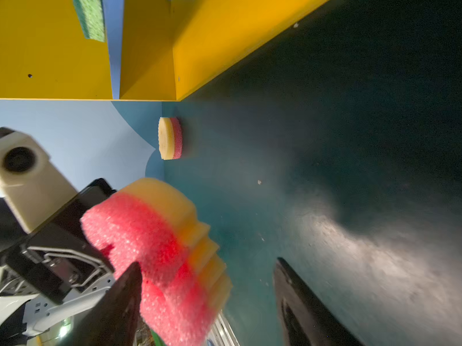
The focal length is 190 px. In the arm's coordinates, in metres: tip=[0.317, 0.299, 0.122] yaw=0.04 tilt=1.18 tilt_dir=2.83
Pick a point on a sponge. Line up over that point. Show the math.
Sponge: pixel (159, 248)
Where the gripper would land: (345, 221)
Error right in the image ≈ -0.017 m
Error up in the image ≈ 0.004 m
Image right, in the arm's axes = (cos(yaw), sin(yaw)) = (cos(0.04), sin(0.04)) = (0.999, 0.040)
Image up, in the arm's axes = (-sin(yaw), cos(yaw)) = (-0.040, 0.999)
Move = error right × image right + error up × image up = -0.017 × (0.999, 0.040) + 0.004 × (-0.040, 0.999) = (-0.017, 0.003) m
Target = tip + move = (0.317, 0.299) + (-0.017, 0.003) = (0.300, 0.302) m
Distance to move = √((-0.017)² + 0.003²) = 0.017 m
Lined up before moving (within 0.02 m)? 0.017 < 0.02, so yes
